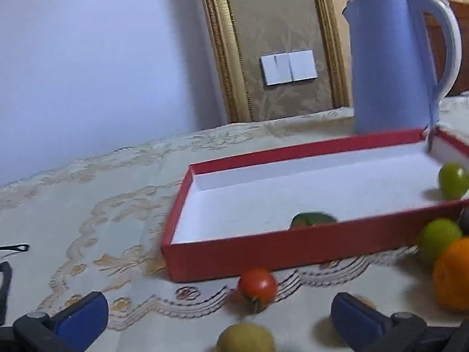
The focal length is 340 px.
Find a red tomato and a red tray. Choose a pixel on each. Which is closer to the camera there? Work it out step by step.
Red tomato: at (256, 285), depth ~ 20.6 cm
Red tray: at (231, 214), depth ~ 33.9 cm
Depths: 20.6 < 33.9
Closer to the camera: red tomato
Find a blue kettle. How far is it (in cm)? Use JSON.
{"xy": [398, 91], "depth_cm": 43.4}
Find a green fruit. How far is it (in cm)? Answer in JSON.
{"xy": [246, 346], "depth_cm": 15.9}
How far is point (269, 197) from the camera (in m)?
0.356
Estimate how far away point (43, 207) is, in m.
0.501
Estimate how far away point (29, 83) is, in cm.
86.8
